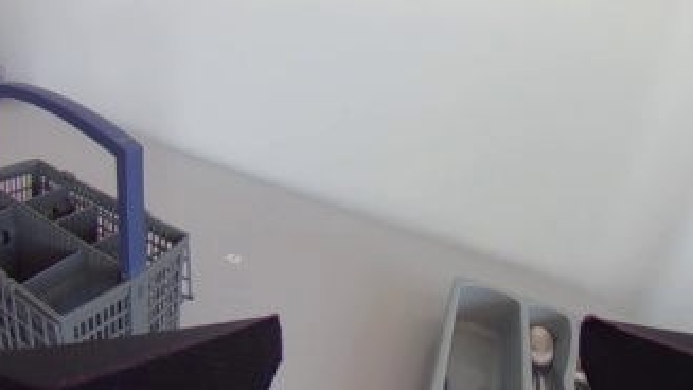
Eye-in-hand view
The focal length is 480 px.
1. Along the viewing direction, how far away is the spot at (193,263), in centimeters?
55.7 cm.
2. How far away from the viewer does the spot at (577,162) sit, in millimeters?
707 mm.
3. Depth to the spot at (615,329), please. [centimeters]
7.9 cm.
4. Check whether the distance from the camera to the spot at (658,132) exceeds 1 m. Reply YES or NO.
NO.
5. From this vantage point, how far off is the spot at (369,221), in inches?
31.5 in.
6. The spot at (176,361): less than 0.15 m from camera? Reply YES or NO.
YES.
